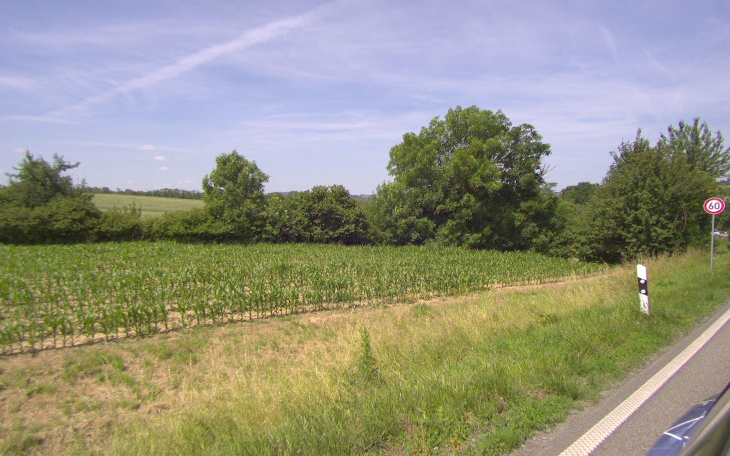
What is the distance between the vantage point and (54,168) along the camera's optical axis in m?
24.9

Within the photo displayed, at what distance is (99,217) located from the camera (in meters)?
24.1

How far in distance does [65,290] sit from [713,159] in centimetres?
3677

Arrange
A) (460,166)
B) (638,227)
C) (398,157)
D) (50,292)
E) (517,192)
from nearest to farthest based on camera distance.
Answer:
(50,292)
(638,227)
(460,166)
(398,157)
(517,192)

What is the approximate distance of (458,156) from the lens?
31406 mm

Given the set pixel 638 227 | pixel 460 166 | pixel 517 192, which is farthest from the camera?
pixel 517 192

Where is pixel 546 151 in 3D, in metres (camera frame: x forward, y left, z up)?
(36.75, -15.92, 6.45)

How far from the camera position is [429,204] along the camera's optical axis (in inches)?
1252

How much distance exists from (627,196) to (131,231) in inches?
1216

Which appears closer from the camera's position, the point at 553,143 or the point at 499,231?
the point at 499,231

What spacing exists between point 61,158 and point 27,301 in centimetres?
2209

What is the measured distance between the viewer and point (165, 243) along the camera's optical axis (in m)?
22.6

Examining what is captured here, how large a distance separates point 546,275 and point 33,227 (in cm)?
2611

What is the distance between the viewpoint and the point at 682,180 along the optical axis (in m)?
24.5

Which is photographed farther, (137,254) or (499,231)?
(499,231)

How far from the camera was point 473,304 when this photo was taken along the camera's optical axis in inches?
494

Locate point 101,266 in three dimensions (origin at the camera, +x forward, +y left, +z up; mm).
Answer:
(13342, 8794, -1244)

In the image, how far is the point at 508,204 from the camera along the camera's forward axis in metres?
34.4

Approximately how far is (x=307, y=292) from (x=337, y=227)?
16.5m

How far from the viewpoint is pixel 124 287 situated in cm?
1009

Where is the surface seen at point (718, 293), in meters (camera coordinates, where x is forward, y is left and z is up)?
(10.02, -8.29, -1.49)

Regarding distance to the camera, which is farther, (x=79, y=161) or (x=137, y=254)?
(x=79, y=161)

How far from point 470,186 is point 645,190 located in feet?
38.2
